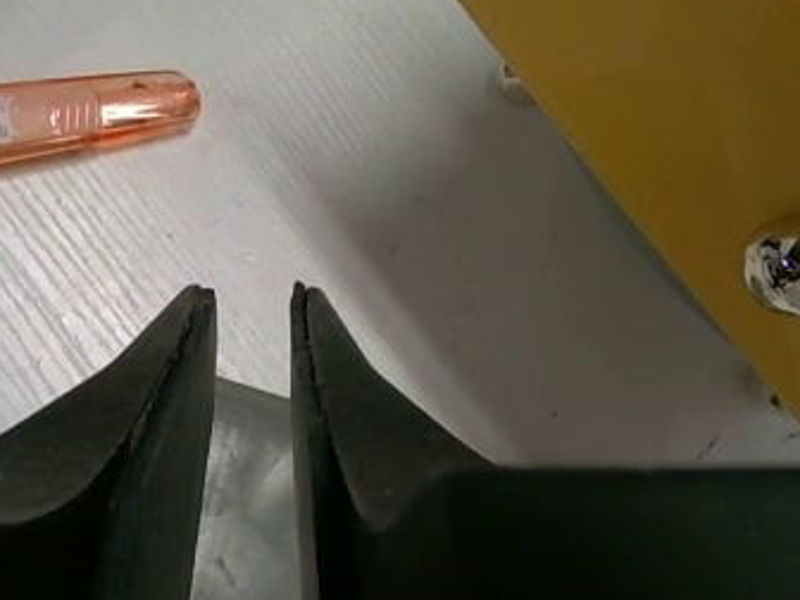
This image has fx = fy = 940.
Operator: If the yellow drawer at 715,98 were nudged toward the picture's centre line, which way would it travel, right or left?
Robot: Left
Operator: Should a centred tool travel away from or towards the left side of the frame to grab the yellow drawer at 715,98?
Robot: Away from
